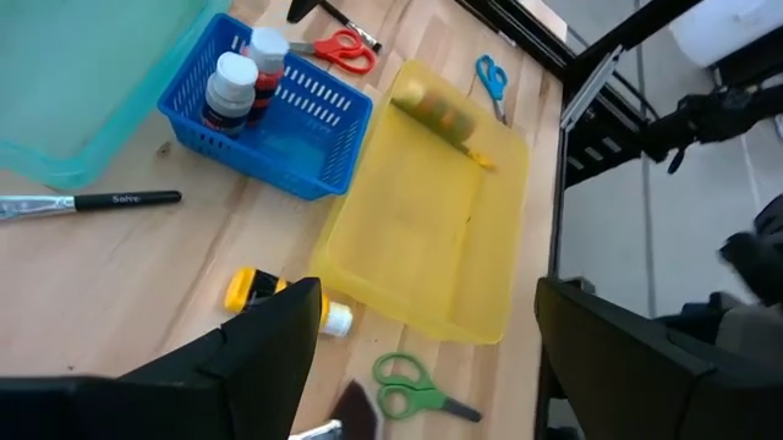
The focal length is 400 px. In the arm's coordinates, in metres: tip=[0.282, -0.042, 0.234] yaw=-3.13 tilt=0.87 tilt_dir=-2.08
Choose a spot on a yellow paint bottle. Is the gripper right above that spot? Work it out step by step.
Yellow paint bottle: at (253, 285)
Going straight down, the gripper lands at: (248, 350)
Gap right in the picture ≈ -0.007 m
Gap up in the picture ≈ 0.045 m
Picture right, in the arm's axes = (cos(yaw), sin(yaw)) = (cos(-3.13), sin(-3.13)) = (-1.000, -0.012)
Picture up, in the arm's axes = (-sin(yaw), cos(yaw)) = (0.012, -1.000)
Move = gap right × picture right + gap up × picture up = -0.007 × (-1.000, -0.012) + 0.045 × (0.012, -1.000) = (0.008, -0.045) m
Target = tip + move = (0.282, -0.042) + (0.008, -0.045) = (0.290, -0.087) m
Length of the move = √(0.008² + (-0.045)²) = 0.046 m
Lined up (within 0.02 m)? 0.046 ≥ 0.02, so no
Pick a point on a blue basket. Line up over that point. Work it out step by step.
Blue basket: at (297, 152)
Going straight down, the gripper lands at: (248, 350)
Gap right in the picture ≈ 0.022 m
Gap up in the picture ≈ 0.186 m
Picture right, in the arm's axes = (cos(yaw), sin(yaw)) = (cos(-3.13), sin(-3.13)) = (-1.000, -0.012)
Picture up, in the arm's axes = (-sin(yaw), cos(yaw)) = (0.012, -1.000)
Move = gap right × picture right + gap up × picture up = 0.022 × (-1.000, -0.012) + 0.186 × (0.012, -1.000) = (-0.020, -0.186) m
Target = tip + move = (0.282, -0.042) + (-0.020, -0.186) = (0.262, -0.228) m
Length of the move = √((-0.020)² + (-0.186)²) = 0.187 m
Lined up to begin with (within 0.02 m)? 0.187 ≥ 0.02, so no
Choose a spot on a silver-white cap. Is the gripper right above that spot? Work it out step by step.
Silver-white cap: at (340, 317)
Going straight down, the gripper lands at: (248, 350)
Gap right in the picture ≈ 0.063 m
Gap up in the picture ≈ 0.026 m
Picture right, in the arm's axes = (cos(yaw), sin(yaw)) = (cos(-3.13), sin(-3.13)) = (-1.000, -0.012)
Picture up, in the arm's axes = (-sin(yaw), cos(yaw)) = (0.012, -1.000)
Move = gap right × picture right + gap up × picture up = 0.063 × (-1.000, -0.012) + 0.026 × (0.012, -1.000) = (-0.063, -0.027) m
Target = tip + move = (0.282, -0.042) + (-0.063, -0.027) = (0.219, -0.069) m
Length of the move = √((-0.063)² + (-0.027)²) = 0.069 m
Lined up (within 0.02 m)? 0.069 ≥ 0.02, so no
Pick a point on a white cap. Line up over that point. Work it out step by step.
White cap: at (267, 49)
Going straight down, the gripper lands at: (248, 350)
Gap right in the picture ≈ -0.033 m, after correcting for the viewing angle (in raw pixels, the point is right of the landing spot)
Gap up in the picture ≈ 0.201 m
Picture right, in the arm's axes = (cos(yaw), sin(yaw)) = (cos(-3.13), sin(-3.13)) = (-1.000, -0.012)
Picture up, in the arm's axes = (-sin(yaw), cos(yaw)) = (0.012, -1.000)
Move = gap right × picture right + gap up × picture up = -0.033 × (-1.000, -0.012) + 0.201 × (0.012, -1.000) = (0.035, -0.201) m
Target = tip + move = (0.282, -0.042) + (0.035, -0.201) = (0.317, -0.243) m
Length of the move = √(0.035² + (-0.201)²) = 0.204 m
Lined up to begin with (within 0.02 m)? 0.204 ≥ 0.02, so no
